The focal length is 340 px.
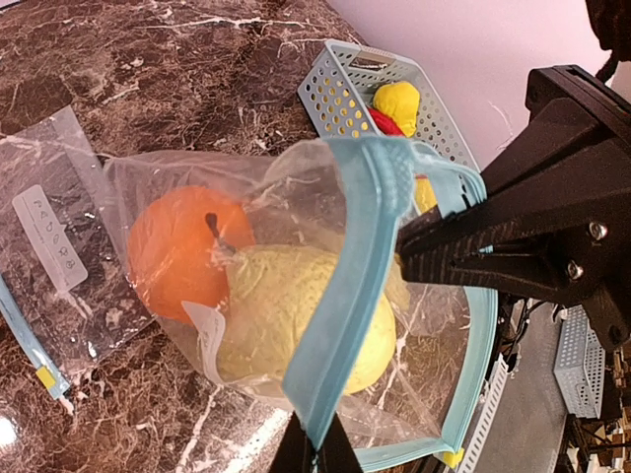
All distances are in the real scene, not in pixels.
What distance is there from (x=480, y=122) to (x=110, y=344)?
2.335ft

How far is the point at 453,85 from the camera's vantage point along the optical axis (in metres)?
0.595

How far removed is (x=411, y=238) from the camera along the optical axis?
0.316 ft

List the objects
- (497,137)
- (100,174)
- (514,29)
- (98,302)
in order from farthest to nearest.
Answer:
(497,137)
(514,29)
(100,174)
(98,302)

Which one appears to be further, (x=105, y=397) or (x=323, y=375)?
(x=105, y=397)

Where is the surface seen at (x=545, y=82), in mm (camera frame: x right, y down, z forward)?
(88, -57, 94)

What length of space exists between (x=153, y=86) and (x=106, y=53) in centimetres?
6.9

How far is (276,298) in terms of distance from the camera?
0.435ft

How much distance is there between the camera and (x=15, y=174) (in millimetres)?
197

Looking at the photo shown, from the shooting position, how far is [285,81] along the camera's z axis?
1.317ft

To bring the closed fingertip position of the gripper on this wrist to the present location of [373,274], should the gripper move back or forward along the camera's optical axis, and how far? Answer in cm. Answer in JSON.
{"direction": "back", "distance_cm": 2.0}

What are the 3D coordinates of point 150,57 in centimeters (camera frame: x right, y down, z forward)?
(-16.8, -19.4, 30.2)

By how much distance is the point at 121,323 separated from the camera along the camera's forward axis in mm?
217

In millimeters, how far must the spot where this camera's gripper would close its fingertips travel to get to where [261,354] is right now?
41

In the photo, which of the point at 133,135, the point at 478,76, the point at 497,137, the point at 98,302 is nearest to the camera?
the point at 98,302

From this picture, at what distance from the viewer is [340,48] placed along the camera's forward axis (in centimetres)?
35.5

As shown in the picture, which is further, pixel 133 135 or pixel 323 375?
pixel 133 135

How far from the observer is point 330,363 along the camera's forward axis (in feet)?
0.248

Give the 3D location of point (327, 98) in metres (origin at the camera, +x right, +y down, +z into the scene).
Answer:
(0.024, -0.159, 0.363)

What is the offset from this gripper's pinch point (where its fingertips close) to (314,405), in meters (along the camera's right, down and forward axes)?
(-0.001, -0.012, -0.015)

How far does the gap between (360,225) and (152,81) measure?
32.0 cm

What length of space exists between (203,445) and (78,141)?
0.269 metres

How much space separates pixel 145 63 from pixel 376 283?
350 mm

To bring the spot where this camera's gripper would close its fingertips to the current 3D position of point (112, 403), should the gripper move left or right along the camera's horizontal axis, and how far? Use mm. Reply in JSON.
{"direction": "left", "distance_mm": 140}

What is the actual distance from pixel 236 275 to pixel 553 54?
66.5cm

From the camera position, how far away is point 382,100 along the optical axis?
0.448 metres

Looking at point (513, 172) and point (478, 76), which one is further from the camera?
point (478, 76)
